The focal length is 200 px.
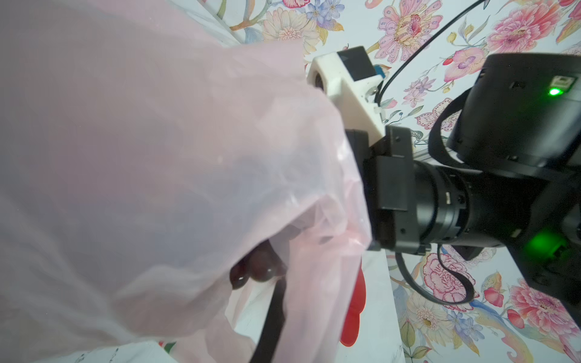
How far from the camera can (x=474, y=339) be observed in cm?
56.8

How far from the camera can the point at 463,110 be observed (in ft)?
0.431

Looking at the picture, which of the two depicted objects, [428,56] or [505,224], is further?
[428,56]

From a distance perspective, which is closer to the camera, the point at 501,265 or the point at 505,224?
the point at 505,224

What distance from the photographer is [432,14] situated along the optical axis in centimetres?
45.0

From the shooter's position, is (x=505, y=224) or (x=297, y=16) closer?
(x=505, y=224)

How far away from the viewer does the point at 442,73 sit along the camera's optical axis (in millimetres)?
562

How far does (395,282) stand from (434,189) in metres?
0.780

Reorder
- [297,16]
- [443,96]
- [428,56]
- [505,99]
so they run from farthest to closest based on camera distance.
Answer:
[443,96] > [428,56] > [297,16] > [505,99]

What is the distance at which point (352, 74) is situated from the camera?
0.143m

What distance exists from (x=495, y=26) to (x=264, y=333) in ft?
2.388

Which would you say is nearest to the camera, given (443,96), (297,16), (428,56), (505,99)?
(505,99)

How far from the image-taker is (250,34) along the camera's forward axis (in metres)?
0.485

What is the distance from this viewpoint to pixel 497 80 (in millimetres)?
113

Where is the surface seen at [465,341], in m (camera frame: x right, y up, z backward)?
(0.506, -0.438, -0.579)

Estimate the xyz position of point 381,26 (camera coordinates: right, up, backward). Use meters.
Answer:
(0.218, 0.328, -0.472)

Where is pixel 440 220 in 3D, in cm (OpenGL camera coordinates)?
(9.0, -2.4, -11.9)

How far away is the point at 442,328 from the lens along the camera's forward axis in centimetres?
62.0

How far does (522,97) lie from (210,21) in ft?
1.542

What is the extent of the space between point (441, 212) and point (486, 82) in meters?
0.075

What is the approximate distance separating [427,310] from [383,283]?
178 millimetres

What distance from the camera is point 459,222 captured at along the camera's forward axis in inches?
4.93

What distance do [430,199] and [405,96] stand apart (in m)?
0.632
